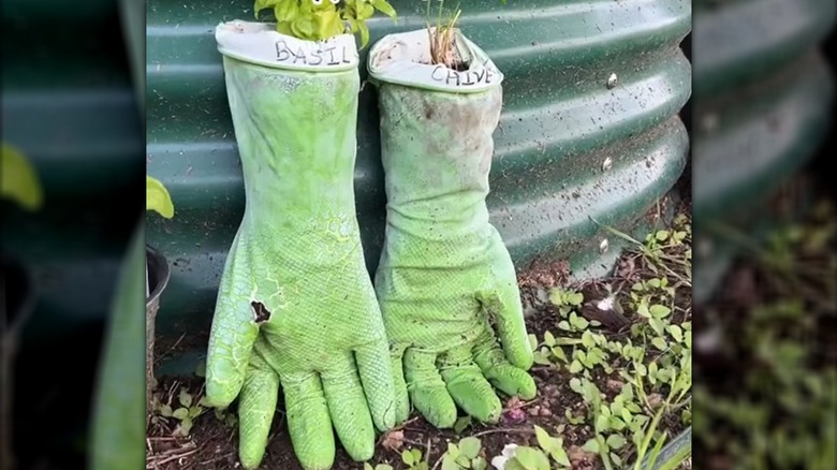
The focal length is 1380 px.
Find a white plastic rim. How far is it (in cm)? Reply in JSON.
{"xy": [284, 48], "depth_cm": 92.2}
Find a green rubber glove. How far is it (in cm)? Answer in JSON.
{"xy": [448, 258], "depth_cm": 102.2}
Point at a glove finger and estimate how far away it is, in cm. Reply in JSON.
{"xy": [230, 339], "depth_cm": 95.9}
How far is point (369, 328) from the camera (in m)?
0.993
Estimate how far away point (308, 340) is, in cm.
98.2
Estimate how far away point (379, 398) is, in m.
0.992
